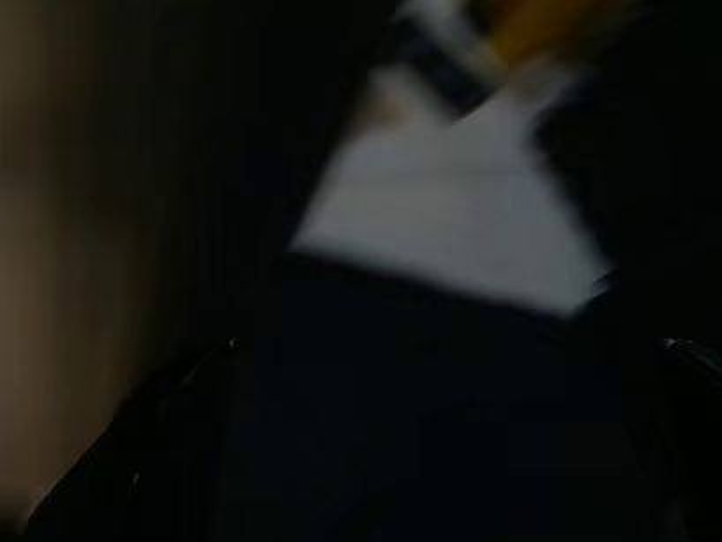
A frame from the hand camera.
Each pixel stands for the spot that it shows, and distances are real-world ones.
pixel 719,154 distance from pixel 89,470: 94.1 cm.
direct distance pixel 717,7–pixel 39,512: 98.5 cm.
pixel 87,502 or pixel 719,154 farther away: Pixel 719,154.
